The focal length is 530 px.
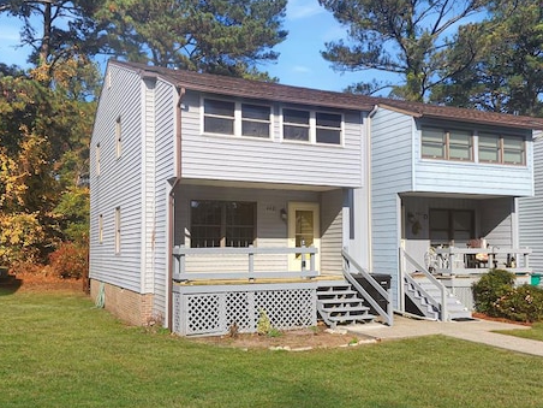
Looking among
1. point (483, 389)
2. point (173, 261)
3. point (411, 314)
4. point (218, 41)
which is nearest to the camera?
point (483, 389)

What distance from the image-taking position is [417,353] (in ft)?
30.3

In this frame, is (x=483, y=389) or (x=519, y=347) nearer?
(x=483, y=389)

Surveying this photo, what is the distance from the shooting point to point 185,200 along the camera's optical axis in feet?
44.7

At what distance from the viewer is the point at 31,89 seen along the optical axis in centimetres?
2535

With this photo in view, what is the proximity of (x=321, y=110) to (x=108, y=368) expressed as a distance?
27.7 feet

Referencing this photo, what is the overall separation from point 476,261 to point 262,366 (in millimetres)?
10348

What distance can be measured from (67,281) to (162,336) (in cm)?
1421

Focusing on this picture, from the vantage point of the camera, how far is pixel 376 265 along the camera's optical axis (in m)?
15.2

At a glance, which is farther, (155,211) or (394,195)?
(394,195)

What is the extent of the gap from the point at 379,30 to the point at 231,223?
23.7 meters

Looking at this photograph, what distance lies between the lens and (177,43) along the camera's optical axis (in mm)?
29586

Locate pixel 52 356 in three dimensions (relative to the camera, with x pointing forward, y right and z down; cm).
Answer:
(873, -364, 254)

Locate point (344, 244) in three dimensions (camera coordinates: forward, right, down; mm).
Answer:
(14150, 1931, 1090)

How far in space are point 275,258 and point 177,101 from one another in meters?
5.28

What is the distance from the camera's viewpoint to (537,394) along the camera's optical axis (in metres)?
6.66

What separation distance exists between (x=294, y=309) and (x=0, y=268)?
15.9 m

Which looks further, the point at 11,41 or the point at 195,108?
the point at 11,41

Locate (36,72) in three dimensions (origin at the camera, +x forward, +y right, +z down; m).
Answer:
(27.38, -12.19, -6.79)

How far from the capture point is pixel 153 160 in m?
12.6

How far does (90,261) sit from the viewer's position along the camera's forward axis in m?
19.4

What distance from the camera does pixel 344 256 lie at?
14022 mm

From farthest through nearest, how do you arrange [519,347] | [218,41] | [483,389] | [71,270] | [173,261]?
[218,41] > [71,270] > [173,261] > [519,347] > [483,389]
